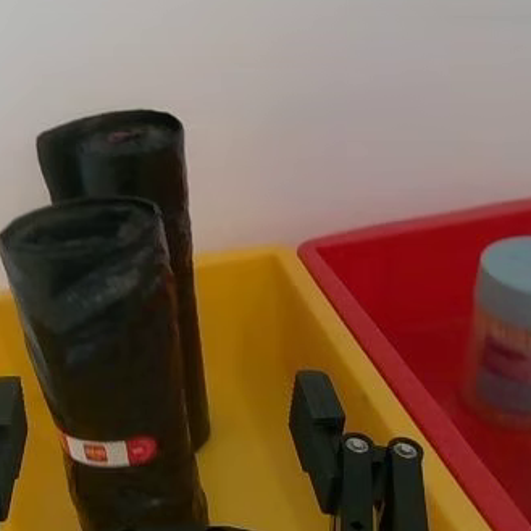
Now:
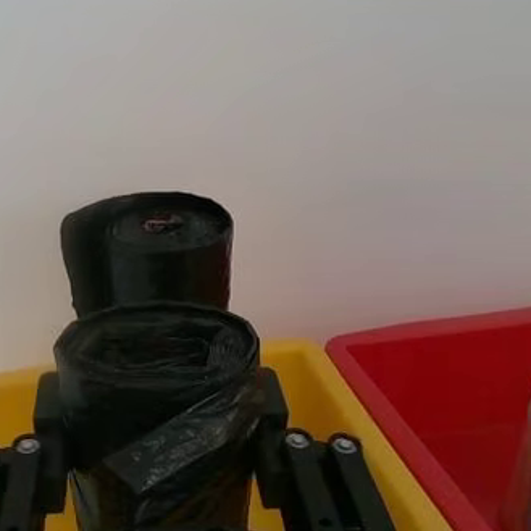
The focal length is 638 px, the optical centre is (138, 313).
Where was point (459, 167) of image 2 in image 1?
[414, 74]
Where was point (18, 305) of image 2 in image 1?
hidden
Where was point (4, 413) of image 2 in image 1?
[11, 327]
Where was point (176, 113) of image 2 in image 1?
[143, 41]
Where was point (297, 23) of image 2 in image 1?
out of view
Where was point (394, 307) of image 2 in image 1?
[363, 212]
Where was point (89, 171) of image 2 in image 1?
[69, 102]
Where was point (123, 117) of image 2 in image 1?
[95, 48]
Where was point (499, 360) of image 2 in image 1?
[461, 254]
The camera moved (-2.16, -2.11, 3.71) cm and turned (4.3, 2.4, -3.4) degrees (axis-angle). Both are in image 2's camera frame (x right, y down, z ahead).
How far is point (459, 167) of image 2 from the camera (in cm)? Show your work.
In image 1: (414, 74)
Lens distortion: small
Without the rotation = (414, 74) rotated by (-4.3, -2.4, 3.4) degrees = (388, 146)
Parallax in x = 388 - 459 = -71 px
Pixels from centre = 388 - 138 = 250 px
Depth = (focal length * move right - pixels from centre * move ahead) / parallax = (638 * (-2.16) - 250 * 3.71) / (-71) = (-1378.08 - 927.5) / (-71) = -2305.58 / (-71) = 32.5 cm
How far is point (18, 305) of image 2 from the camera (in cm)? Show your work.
In image 1: hidden, so can't triangulate
Estimated depth: about 34.0 cm
